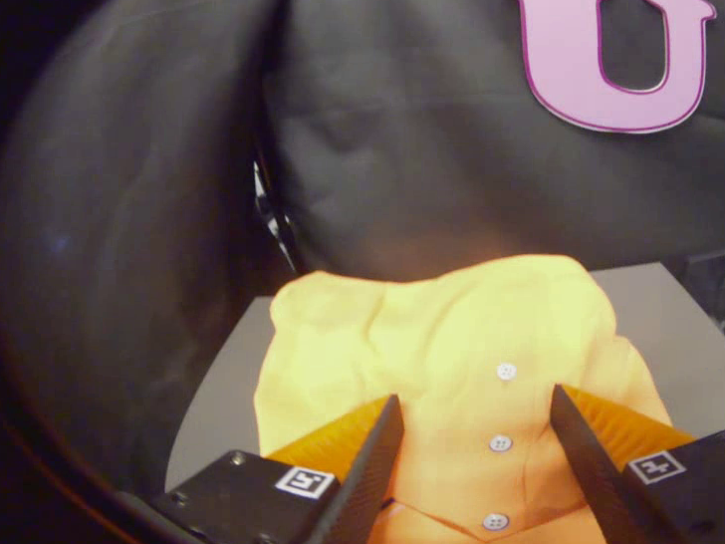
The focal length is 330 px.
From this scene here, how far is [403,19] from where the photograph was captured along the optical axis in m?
0.267

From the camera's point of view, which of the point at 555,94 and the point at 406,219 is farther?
the point at 406,219

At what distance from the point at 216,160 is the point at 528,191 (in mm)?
376

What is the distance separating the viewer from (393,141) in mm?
366

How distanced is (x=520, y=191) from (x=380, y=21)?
309 millimetres

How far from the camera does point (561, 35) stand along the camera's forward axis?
0.736ft

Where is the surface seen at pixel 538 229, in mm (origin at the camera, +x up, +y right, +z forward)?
(66, 233, 388)

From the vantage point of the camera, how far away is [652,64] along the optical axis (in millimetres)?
196

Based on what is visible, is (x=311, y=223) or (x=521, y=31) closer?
(x=521, y=31)

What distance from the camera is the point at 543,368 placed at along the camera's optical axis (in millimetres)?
130

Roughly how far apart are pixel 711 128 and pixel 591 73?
217 mm

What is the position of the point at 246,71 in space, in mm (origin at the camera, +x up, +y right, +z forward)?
(248, -160, 290)

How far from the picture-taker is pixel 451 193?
1.276 feet

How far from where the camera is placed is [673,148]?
25.3 centimetres

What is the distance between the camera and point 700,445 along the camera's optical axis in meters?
0.039

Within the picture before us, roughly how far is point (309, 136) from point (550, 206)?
0.333 metres

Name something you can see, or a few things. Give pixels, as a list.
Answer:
- shirt [448, 366]

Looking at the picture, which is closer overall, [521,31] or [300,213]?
[521,31]
